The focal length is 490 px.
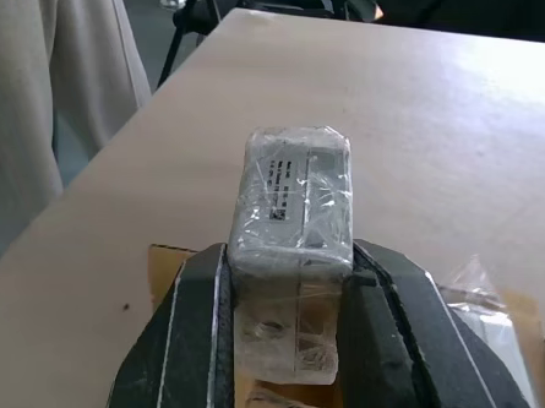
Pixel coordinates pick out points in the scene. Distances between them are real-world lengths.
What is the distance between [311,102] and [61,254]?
211 mm

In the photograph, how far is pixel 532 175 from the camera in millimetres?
282

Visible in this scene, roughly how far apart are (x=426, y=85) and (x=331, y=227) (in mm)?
334

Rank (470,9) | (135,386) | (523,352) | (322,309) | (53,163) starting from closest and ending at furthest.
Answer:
1. (135,386)
2. (322,309)
3. (523,352)
4. (53,163)
5. (470,9)

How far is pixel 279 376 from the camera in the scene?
10.8 centimetres

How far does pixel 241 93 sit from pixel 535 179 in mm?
196

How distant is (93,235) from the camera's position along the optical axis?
216 millimetres

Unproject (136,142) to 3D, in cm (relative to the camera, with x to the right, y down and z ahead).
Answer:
(-8.1, -3.7, 28.6)

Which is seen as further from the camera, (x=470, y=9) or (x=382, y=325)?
(x=470, y=9)

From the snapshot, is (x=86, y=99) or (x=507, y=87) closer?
(x=507, y=87)

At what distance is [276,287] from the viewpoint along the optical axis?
90mm

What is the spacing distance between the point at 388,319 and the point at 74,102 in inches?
34.41

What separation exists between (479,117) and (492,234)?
140mm

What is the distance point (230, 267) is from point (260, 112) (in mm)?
254

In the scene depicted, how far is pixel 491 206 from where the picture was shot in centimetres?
25.4

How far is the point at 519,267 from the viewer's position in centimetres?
21.5

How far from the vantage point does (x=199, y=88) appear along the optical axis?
35.7 cm

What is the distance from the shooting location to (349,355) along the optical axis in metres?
0.079

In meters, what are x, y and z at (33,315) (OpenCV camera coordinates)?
(-0.092, 0.043, 0.178)

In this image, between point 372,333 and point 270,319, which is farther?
point 270,319

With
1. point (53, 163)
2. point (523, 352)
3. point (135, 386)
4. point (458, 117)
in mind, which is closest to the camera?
point (135, 386)

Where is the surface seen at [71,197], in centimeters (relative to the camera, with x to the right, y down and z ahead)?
(-10.2, -0.3, 23.9)

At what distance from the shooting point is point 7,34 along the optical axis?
0.617m
